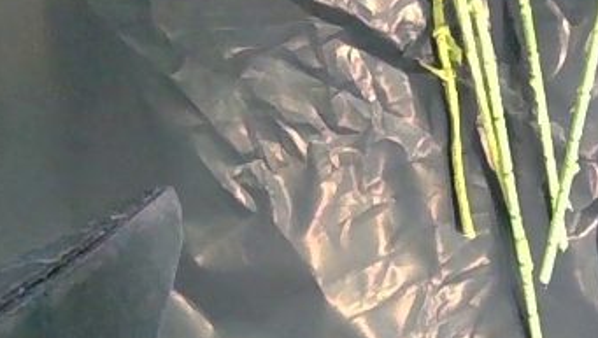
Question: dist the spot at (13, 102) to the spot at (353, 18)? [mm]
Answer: roughly 131 millimeters

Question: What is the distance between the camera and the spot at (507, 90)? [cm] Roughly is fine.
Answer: roughly 34 centimeters

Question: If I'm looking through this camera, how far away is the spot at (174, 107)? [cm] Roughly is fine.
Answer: roughly 29 centimeters

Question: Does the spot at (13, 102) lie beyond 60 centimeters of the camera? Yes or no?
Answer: no

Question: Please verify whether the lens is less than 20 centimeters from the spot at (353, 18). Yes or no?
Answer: no

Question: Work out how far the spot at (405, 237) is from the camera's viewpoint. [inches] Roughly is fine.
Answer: roughly 13 inches

